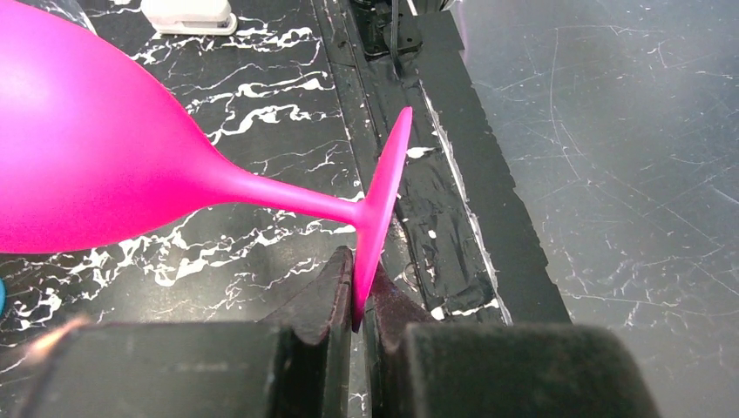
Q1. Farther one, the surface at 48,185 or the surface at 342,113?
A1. The surface at 342,113

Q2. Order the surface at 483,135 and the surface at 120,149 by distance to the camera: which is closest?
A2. The surface at 120,149

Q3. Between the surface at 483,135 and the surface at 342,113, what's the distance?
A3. 0.153 metres

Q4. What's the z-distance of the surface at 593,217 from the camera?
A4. 0.360 metres

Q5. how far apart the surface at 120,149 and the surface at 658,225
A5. 0.431 metres

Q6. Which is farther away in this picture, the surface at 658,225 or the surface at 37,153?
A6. The surface at 658,225

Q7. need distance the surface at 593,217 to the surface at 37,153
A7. 0.404 metres

